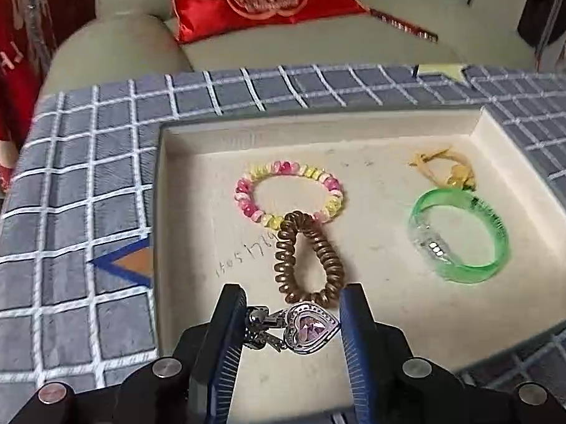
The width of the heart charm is 2 centimetres.
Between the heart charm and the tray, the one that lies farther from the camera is the tray.
